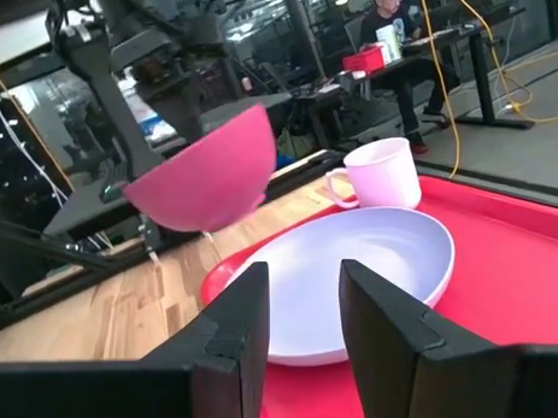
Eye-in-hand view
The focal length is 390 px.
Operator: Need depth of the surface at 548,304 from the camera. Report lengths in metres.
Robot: 0.32 metres
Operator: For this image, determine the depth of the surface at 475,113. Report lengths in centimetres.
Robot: 345 centimetres
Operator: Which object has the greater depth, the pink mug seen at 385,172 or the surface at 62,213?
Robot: The surface at 62,213
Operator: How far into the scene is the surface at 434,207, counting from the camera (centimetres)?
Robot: 52 centimetres
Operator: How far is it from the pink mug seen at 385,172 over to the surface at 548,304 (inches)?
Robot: 9 inches
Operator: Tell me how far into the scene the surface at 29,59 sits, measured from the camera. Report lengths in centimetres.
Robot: 287 centimetres
